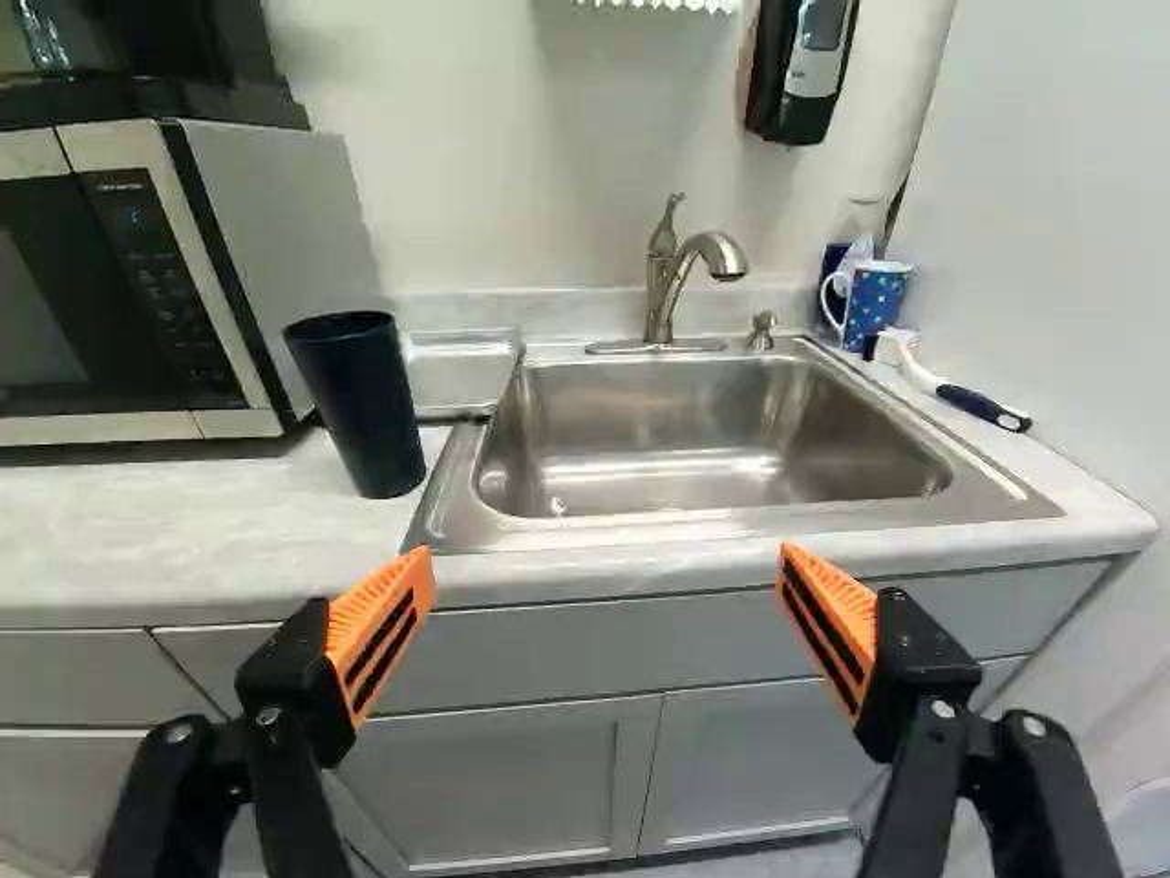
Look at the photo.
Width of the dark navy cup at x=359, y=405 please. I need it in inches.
3.2in
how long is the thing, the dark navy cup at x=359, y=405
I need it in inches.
7.2in
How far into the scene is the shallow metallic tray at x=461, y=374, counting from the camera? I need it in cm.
68.7cm
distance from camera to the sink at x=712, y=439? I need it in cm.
82.7cm
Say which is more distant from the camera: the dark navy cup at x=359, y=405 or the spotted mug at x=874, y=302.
the spotted mug
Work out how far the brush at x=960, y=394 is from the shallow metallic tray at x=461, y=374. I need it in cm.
71.7cm
